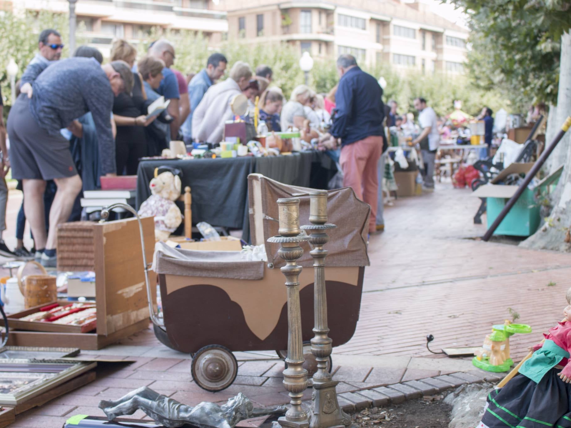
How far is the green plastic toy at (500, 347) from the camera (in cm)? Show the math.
Opposite edges: (513, 323), (487, 371)
Physical size ≈ 29.5 cm
Size in the image = √((513 - 487)² + (371 - 323)²) = 55 px
Focal length ≈ 660 px
Depth = focal length × physical size / size in the image = 660 × 29.5 / 55 = 354.0 cm
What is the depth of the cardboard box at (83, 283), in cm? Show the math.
Opposite edges: (67, 284), (95, 284)
Physical size ≈ 22.7 cm
Size in the image = 95 - 67 = 28 px
Depth = focal length × physical size / size in the image = 660 × 22.7 / 28 = 535.1 cm
